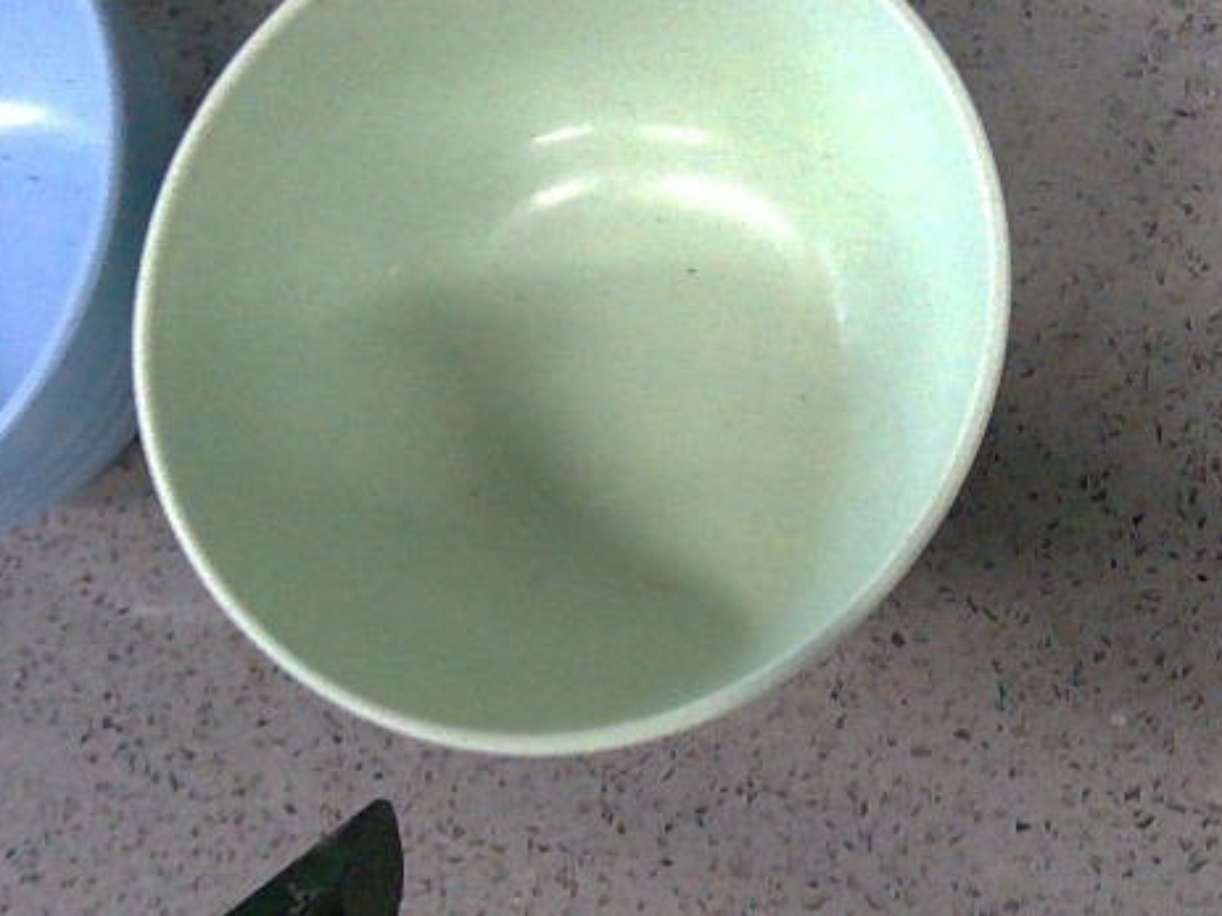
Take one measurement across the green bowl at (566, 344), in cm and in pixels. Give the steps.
True span ≈ 12.9 cm
Opposite edges: (135, 351), (1004, 351)
Apparent span = 1004 − 135 = 869 px
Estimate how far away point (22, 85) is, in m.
0.234
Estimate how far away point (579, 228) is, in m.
0.206
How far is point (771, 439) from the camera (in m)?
0.198
